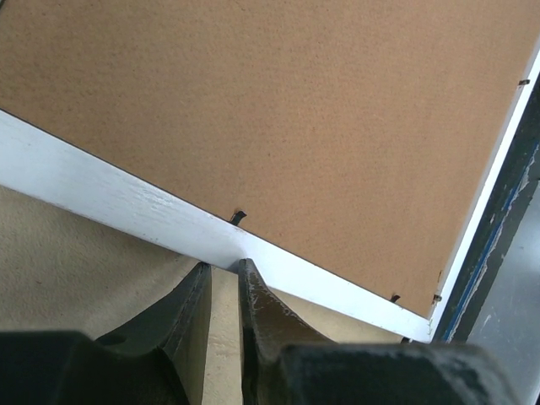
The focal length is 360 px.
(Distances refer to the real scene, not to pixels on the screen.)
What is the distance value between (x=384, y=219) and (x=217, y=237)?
11.7 cm

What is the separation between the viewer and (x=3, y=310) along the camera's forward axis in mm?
115

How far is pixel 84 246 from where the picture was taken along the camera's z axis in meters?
0.129

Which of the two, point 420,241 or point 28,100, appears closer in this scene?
point 28,100

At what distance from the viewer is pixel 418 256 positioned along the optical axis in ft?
0.843

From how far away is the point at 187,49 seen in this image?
0.408 feet

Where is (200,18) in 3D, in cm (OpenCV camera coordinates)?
(-2.5, -6.5, 12.7)

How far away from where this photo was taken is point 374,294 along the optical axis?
22.9cm

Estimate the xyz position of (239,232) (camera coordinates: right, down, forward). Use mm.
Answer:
(-13, 13, 154)

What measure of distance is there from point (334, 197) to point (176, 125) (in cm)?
9.4

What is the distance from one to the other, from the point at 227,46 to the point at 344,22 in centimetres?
6.9

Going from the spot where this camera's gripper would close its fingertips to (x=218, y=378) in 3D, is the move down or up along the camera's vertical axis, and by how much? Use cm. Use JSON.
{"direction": "down", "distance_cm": 6.5}

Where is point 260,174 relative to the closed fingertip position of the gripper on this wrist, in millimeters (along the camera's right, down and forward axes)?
(14, -39, 9)

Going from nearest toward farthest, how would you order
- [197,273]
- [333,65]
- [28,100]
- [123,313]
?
[28,100] < [197,273] < [123,313] < [333,65]

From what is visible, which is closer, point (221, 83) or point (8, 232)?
point (8, 232)

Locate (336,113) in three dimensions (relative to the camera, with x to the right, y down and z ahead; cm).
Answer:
(3.2, -4.3, 17.9)

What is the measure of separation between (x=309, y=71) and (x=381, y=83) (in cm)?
5.4

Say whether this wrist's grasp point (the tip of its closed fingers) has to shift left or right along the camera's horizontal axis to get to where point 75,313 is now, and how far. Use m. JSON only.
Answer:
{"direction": "left", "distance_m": 0.055}

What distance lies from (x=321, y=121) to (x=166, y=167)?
8.0 centimetres

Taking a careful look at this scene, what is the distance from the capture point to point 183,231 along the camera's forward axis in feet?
0.447

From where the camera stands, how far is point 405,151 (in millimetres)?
222

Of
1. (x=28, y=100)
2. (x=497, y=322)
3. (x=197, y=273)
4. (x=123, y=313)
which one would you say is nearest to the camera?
(x=28, y=100)

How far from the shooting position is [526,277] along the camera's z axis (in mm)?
487

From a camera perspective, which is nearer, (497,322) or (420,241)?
(420,241)

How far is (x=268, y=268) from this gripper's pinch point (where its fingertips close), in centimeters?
2.8

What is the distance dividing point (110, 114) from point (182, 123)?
0.026m

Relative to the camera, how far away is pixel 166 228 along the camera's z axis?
0.432 ft
